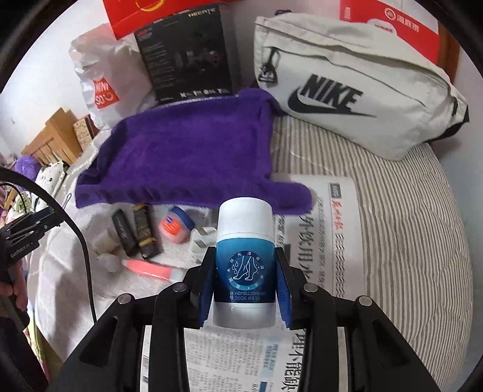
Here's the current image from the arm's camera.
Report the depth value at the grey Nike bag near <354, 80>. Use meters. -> It's roughly 0.181 m from the lens.
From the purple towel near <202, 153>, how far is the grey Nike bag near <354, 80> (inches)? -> I get 9.9 in.
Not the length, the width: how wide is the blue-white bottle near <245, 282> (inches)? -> Close to 1.3 in.
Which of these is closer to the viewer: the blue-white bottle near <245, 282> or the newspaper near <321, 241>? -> Looks like the blue-white bottle.
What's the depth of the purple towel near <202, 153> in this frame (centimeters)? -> About 26.9 cm.
